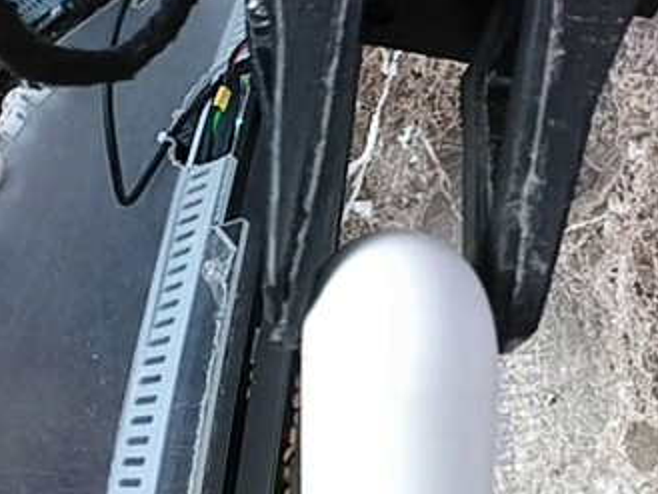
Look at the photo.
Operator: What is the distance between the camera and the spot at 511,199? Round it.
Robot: Around 8 cm
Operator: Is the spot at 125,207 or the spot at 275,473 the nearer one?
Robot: The spot at 275,473
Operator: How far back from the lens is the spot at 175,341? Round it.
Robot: Around 35 cm
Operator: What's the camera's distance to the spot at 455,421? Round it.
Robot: Around 7 cm
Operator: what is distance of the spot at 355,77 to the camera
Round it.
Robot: Around 8 cm
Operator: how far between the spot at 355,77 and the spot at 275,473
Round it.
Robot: Around 22 cm
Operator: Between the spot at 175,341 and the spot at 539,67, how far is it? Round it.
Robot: Around 29 cm
